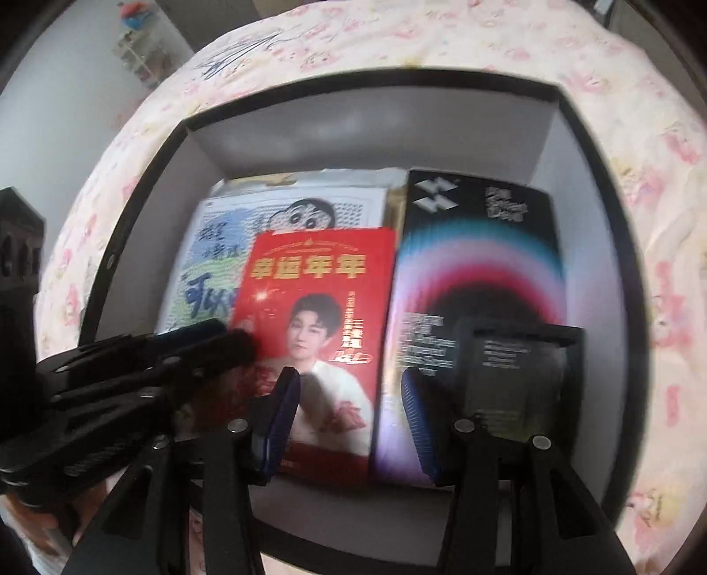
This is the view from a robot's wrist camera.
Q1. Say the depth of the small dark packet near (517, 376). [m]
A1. 0.116 m from the camera.

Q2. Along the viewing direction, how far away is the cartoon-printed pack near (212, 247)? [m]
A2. Close to 0.201 m.

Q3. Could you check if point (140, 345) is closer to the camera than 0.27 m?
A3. yes

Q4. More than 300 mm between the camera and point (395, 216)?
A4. no

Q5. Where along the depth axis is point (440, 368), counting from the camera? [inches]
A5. Estimated at 5.2 in.

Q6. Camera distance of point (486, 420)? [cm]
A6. 11.6 cm or so.

